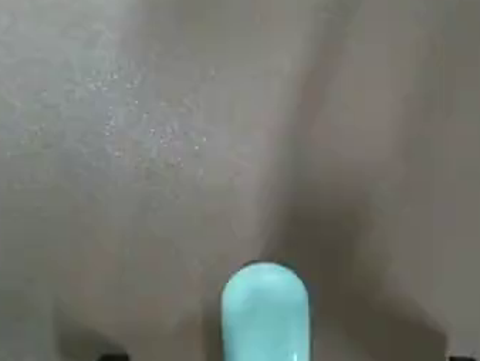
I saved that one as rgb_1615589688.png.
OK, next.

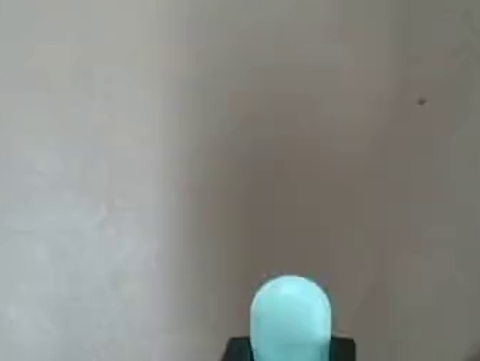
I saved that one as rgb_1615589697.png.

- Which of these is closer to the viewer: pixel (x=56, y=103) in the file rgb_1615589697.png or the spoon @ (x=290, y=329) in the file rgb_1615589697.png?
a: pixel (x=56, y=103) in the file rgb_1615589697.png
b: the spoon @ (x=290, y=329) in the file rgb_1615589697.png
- b
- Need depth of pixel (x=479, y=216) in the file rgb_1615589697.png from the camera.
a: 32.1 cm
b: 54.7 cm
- a
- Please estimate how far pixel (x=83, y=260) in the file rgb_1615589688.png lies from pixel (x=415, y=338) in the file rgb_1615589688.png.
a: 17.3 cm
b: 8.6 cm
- b
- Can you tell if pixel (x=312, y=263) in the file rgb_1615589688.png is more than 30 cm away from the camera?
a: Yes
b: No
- b
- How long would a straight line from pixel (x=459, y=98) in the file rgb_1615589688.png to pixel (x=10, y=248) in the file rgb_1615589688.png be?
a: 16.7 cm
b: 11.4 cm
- b
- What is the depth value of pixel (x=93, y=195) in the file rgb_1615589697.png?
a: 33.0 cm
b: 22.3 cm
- a
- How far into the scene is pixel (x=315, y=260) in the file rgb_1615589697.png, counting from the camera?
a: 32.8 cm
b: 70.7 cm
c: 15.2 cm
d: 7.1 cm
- a
